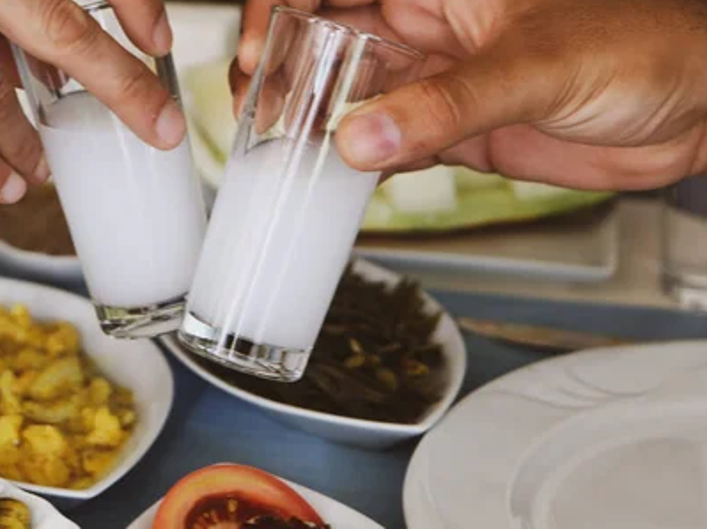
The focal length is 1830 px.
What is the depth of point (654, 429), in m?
0.79
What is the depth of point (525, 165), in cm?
90.1
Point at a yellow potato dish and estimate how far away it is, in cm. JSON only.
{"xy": [16, 398], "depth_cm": 79.4}
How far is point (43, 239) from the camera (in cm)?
96.0
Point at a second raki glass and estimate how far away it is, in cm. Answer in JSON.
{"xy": [289, 199], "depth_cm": 68.7}
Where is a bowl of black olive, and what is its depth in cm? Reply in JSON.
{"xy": [362, 365], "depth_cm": 79.8}
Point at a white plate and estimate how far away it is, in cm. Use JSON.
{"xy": [43, 306], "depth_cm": 87.9}
